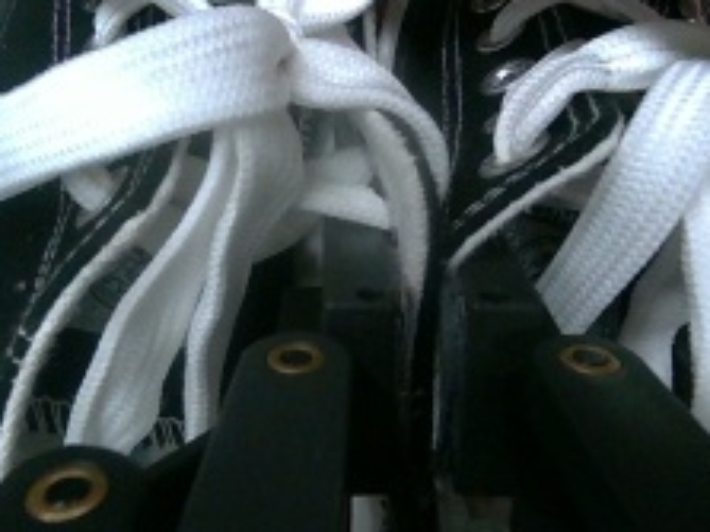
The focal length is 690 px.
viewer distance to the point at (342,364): 73 millimetres
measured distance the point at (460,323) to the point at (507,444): 15 millimetres
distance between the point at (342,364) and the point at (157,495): 22 millimetres
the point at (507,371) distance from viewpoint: 80 millimetres
